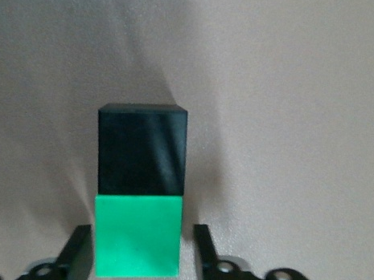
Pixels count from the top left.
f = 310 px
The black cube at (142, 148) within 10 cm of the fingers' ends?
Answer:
Yes.
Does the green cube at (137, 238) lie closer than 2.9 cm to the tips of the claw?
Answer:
No.
